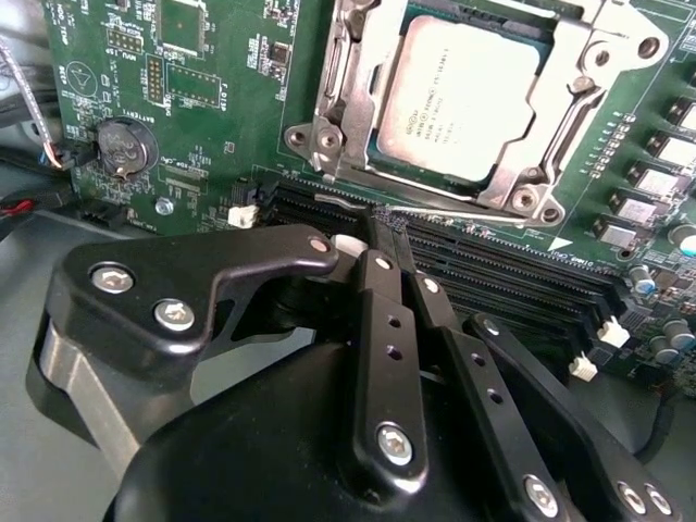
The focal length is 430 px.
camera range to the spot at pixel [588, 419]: 9.4 centimeters.
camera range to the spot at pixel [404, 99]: 13.3 centimeters.
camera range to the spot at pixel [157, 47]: 14.7 centimeters.
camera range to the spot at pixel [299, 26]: 13.5 centimeters.
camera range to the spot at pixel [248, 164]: 16.5 centimeters.
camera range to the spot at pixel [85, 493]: 11.0 centimeters.
